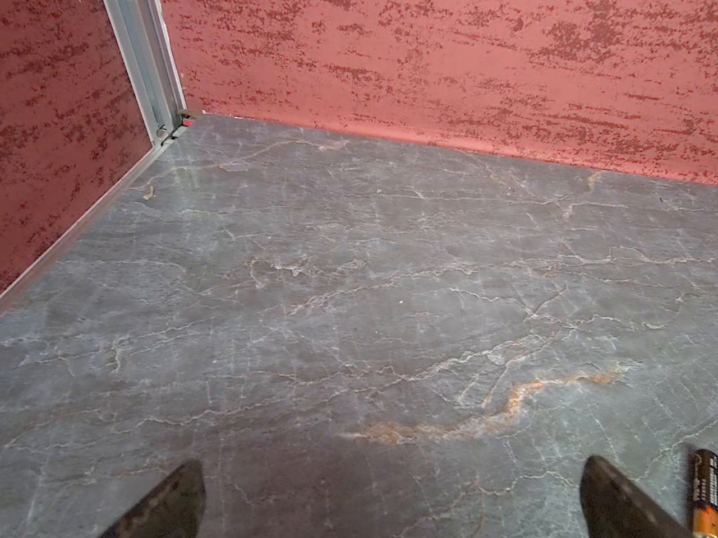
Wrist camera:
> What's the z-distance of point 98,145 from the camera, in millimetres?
387
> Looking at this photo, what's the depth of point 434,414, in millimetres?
206
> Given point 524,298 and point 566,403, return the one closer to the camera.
point 566,403
